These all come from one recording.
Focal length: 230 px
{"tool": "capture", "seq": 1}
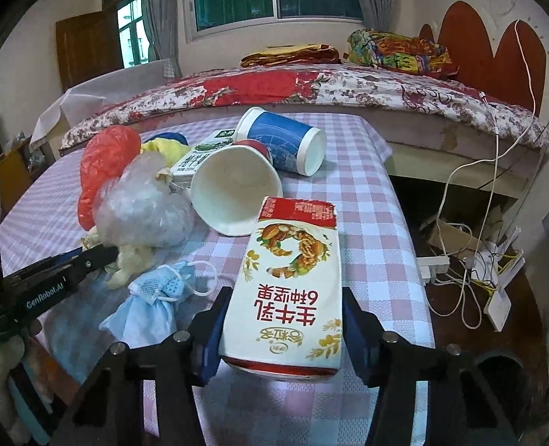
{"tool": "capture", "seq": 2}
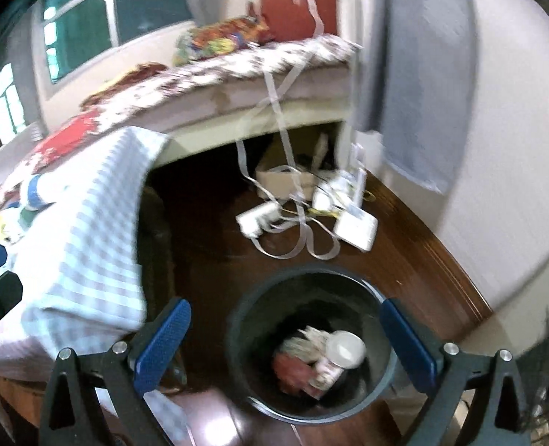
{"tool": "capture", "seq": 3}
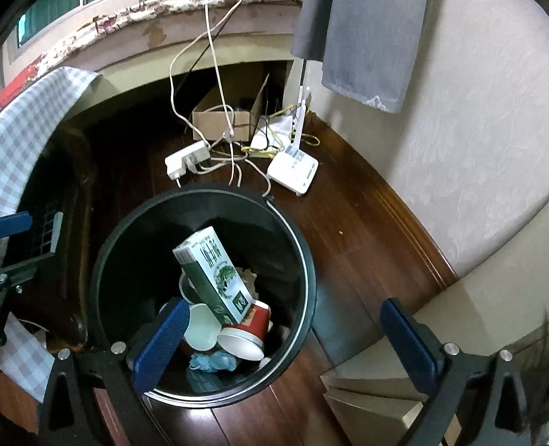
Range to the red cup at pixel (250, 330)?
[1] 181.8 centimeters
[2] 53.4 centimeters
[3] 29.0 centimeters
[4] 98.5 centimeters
3
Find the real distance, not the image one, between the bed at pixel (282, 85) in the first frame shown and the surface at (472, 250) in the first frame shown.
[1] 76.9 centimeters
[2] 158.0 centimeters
1
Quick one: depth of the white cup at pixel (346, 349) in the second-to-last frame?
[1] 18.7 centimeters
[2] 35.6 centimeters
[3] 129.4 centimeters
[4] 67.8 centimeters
2
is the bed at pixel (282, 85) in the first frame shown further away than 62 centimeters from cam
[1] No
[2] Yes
1
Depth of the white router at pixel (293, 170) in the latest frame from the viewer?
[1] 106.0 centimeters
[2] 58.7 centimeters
2
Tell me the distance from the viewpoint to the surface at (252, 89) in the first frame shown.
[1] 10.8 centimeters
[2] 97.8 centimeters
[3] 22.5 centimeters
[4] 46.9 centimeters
4
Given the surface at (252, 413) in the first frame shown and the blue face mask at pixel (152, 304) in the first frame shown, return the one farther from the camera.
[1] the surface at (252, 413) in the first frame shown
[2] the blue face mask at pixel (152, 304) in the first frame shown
2
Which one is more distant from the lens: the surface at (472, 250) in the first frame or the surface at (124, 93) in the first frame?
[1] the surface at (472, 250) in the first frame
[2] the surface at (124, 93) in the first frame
2
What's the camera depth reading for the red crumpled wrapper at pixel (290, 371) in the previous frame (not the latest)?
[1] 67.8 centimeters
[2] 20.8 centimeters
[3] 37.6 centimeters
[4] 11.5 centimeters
3
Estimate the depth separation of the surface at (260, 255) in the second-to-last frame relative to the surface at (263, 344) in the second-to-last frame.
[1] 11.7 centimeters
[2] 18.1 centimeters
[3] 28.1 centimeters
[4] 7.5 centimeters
3
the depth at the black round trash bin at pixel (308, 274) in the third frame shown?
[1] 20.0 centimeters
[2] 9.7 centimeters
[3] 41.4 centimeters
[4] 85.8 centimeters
1
